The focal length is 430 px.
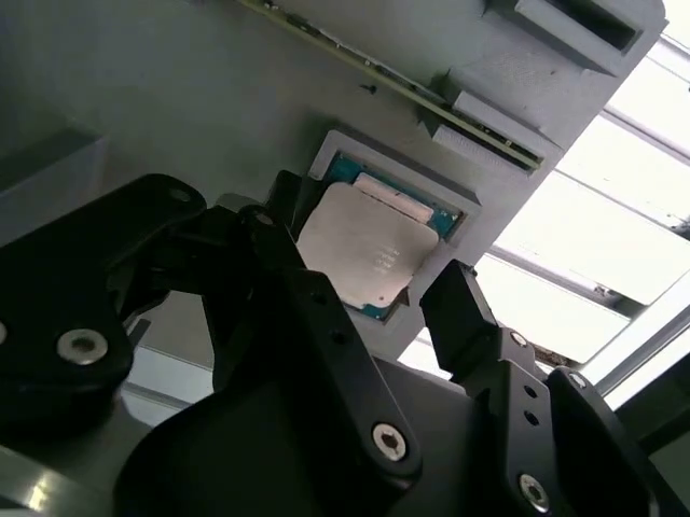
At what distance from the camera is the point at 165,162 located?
0.151 metres

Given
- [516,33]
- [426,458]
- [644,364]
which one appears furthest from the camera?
[644,364]

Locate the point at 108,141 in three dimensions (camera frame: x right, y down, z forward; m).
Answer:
(-0.082, -0.040, 0.148)

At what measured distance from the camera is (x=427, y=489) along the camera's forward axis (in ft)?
0.216

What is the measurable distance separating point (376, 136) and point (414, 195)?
0.024 m

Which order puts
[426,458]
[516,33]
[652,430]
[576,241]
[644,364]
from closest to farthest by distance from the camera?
[426,458] → [516,33] → [576,241] → [644,364] → [652,430]

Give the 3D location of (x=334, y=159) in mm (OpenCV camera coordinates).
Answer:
(-3, -30, 136)

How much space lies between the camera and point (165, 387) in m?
0.225

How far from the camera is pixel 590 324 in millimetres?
190

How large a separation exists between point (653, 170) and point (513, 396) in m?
0.118

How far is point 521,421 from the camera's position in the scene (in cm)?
8.2

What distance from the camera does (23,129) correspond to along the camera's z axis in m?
0.148

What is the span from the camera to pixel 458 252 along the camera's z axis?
164 millimetres

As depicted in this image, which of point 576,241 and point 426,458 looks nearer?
point 426,458

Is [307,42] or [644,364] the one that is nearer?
[307,42]

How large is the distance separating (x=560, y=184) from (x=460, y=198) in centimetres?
4.4

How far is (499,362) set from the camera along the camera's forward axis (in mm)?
103

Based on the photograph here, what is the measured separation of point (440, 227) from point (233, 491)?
0.365ft

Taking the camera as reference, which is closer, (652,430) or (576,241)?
(576,241)

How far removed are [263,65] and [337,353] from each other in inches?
3.90

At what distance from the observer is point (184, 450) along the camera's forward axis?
0.188 feet

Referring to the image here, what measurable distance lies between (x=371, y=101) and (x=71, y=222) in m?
0.094

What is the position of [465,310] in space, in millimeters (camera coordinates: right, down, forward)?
(37, 17, 129)
